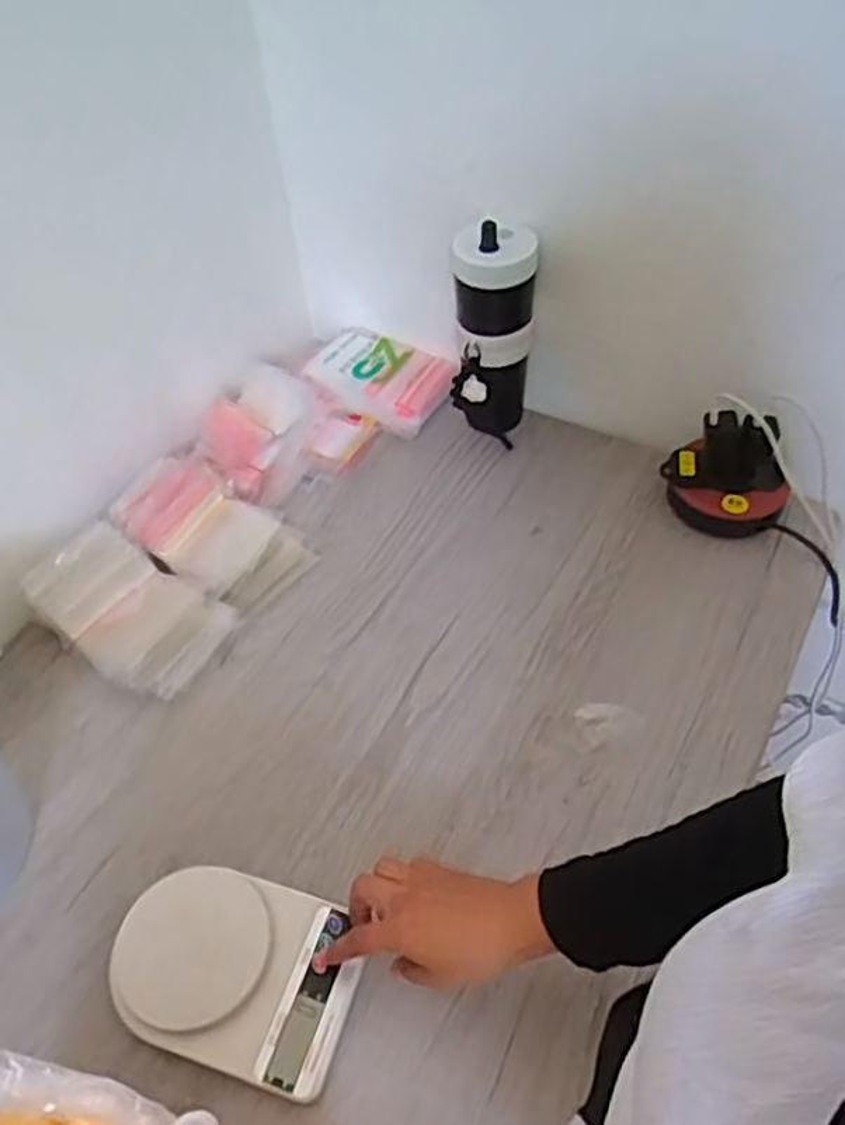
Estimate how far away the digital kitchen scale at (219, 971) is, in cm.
64.1
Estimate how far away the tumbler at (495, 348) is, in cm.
94.5
